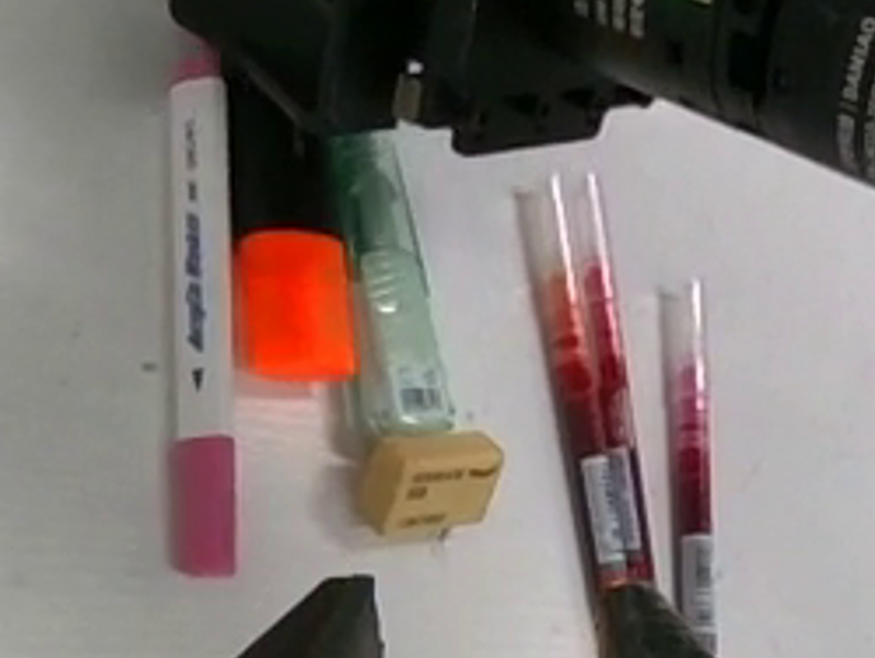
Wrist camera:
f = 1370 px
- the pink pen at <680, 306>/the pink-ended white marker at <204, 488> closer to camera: the pink-ended white marker
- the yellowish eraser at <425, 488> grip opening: 1.3 inches
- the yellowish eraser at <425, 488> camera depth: 12.9 inches
